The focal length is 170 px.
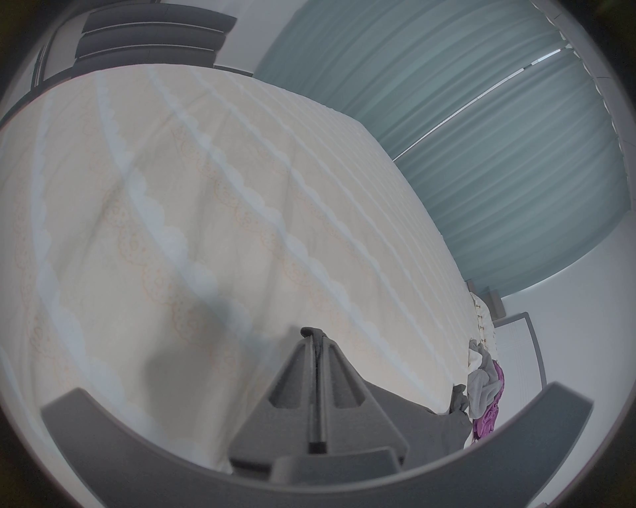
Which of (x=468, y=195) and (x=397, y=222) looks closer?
(x=397, y=222)

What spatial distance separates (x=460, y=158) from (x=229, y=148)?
150.4 cm

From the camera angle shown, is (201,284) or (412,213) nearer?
(201,284)

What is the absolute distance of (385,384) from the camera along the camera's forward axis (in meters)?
0.144

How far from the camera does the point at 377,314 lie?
17.8 cm

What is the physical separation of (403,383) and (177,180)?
0.982 feet

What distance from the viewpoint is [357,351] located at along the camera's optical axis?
13.9 cm

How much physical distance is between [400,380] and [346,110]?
65.15 inches

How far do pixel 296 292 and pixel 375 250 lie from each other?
149mm

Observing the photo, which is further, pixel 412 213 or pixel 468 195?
pixel 468 195

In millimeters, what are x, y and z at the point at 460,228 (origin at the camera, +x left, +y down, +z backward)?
(-1197, -215, -1175)

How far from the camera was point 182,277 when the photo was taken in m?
0.081

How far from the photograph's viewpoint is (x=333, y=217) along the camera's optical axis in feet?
0.657

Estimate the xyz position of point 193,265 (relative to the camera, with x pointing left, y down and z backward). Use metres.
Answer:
(0.073, 0.007, -0.087)

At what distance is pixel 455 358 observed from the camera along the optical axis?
321 mm

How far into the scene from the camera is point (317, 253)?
0.158m

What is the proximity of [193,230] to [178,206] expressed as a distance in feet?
0.071

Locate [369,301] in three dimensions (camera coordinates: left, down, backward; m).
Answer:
(-0.057, 0.052, -0.179)

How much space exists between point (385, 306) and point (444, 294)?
1.192ft

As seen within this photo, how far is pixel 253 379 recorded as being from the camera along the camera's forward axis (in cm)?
8.2

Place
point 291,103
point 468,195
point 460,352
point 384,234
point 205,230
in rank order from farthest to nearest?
point 468,195
point 460,352
point 291,103
point 384,234
point 205,230

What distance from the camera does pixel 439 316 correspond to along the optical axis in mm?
324

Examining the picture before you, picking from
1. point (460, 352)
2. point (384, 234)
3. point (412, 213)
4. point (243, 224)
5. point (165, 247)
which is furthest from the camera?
point (412, 213)
